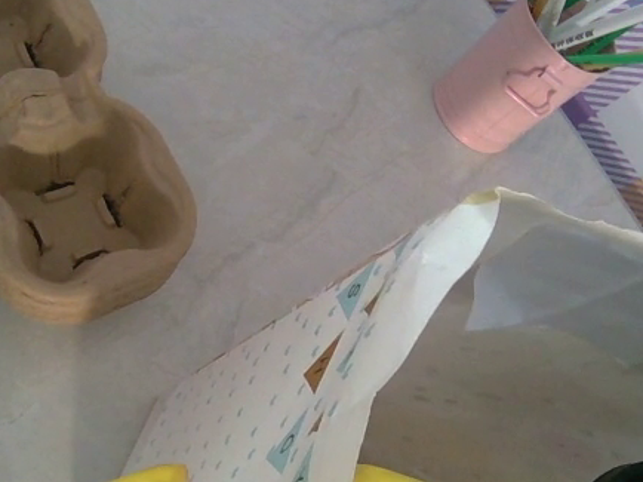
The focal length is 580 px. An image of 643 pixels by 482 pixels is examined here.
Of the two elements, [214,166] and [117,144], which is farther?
[214,166]

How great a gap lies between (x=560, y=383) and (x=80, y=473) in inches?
9.43

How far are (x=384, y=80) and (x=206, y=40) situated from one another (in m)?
0.17

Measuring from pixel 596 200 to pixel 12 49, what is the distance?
1.785 feet

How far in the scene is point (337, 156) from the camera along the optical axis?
475 millimetres

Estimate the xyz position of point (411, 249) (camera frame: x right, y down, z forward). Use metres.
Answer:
(0.016, 0.002, 0.111)

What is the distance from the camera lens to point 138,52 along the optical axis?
0.43 m

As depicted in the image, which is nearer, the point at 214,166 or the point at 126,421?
the point at 126,421

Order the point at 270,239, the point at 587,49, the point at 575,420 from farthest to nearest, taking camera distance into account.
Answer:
the point at 587,49 → the point at 270,239 → the point at 575,420

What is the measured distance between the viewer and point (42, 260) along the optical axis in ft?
0.96

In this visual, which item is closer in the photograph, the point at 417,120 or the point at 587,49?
the point at 587,49

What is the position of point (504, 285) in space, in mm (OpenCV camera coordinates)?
(53, 13, 174)

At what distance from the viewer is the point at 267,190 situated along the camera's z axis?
1.408ft

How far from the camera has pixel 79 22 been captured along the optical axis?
316 millimetres

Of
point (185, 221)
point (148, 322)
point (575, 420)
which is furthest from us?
point (148, 322)

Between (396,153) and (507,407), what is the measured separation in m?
0.30

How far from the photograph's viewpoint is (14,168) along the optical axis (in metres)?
0.28

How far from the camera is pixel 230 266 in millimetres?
389

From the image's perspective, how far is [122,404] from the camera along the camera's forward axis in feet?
1.05

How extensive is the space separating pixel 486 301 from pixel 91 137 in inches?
8.84

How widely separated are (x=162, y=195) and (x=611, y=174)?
0.56 meters

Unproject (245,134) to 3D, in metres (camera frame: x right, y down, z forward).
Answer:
(-0.058, -0.080, 0.441)

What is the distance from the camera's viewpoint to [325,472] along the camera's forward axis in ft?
0.28
